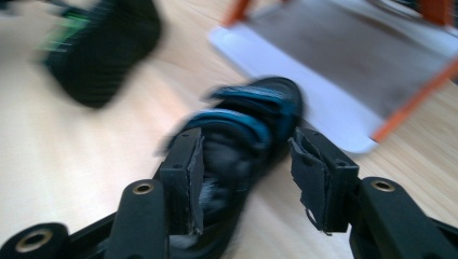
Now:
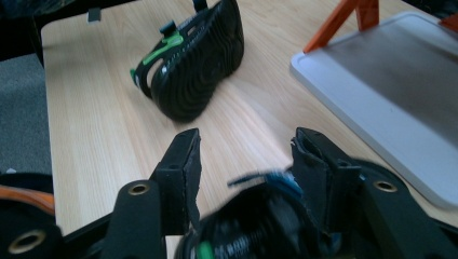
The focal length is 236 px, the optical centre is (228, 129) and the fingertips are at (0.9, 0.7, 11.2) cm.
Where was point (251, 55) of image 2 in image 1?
[172, 35]
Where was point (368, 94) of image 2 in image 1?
[285, 61]
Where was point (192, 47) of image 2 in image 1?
[93, 29]
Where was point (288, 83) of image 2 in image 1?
[209, 59]
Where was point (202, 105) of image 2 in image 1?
[113, 88]
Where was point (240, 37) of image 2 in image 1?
[152, 16]
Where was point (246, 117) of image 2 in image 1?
[162, 96]
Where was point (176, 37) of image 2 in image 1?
[76, 20]
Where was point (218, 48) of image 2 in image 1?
[126, 28]
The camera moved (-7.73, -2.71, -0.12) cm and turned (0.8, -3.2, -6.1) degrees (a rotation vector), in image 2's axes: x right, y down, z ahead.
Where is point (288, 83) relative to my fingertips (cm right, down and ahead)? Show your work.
In image 1: (209, 59)
Lens distortion: small
With the camera's turn undone = (209, 59) rotated by (-0.8, 3.2, 6.1) degrees = (230, 62)
Shift in x = 230 − 288 = -58 px
Pixels from centre = 230 − 228 = 2 px
Depth = (focal length × move right − pixels from centre × move ahead) ÷ shift = (236 × (-7.73) − 2 × (-0.12)) ÷ (-58) = (-1824.28 − (-0.24)) ÷ (-58) = -1824.04 ÷ (-58) = 31.4 cm
Right of the camera = (x − centre x) × depth ÷ focal length = (288 − 228) × 31.4 ÷ 236 = 8.0 cm
Down from the camera = (y − centre y) × depth ÷ focal length = (83 − 129) × 31.4 ÷ 236 = -6.1 cm
Offset = (right, down, depth) − fingertips = (8.0, -6.1, 31.4) − (0.9, 0.7, 11.2) = (7.1, -6.8, 20.2) cm
If I closed now, would that point be between the fingertips? no
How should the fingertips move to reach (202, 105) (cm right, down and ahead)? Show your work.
In image 1: (113, 88)
Lens distortion: small
With the camera's turn undone = (113, 88) rotated by (-0.8, 3.2, 6.1) degrees = (134, 81)
Shift in x = 134 − 202 = -68 px
Pixels from centre = 134 − 228 = -94 px
Depth = (focal length × move right − pixels from centre × move ahead) ÷ shift = (236 × (-7.73) − (-94) × (-0.12)) ÷ (-68) = (-1824.28 − 11.28) ÷ (-68) = -1835.56 ÷ (-68) = 27.0 cm
Right of the camera = (x − centre x) × depth ÷ focal length = (202 − 228) × 27.0 ÷ 236 = -3.0 cm
Down from the camera = (y − centre y) × depth ÷ focal length = (105 − 129) × 27.0 ÷ 236 = -2.7 cm
Offset = (right, down, depth) − fingertips = (-3.0, -2.7, 27.0) − (0.9, 0.7, 11.2) = (-3.9, -3.4, 15.8) cm
If I closed now, would that point be between the fingertips? no
